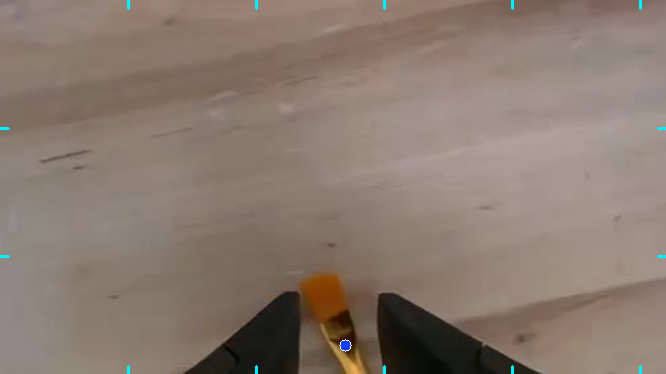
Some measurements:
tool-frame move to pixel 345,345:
0.2 cm to the right, 0.9 cm down and 0.1 cm back
